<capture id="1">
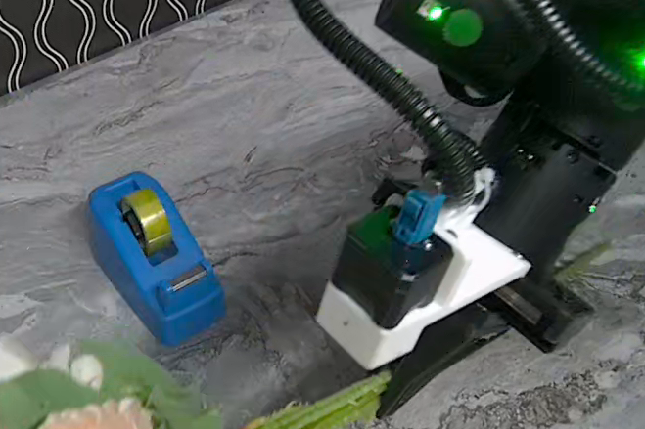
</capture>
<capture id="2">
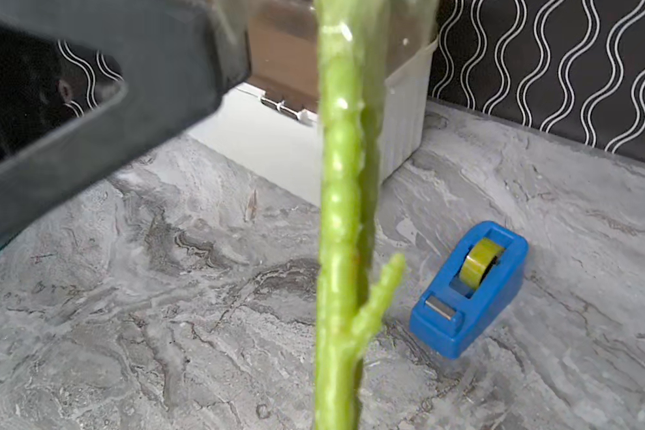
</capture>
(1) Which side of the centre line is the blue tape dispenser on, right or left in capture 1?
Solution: Left.
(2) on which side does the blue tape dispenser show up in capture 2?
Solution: Right.
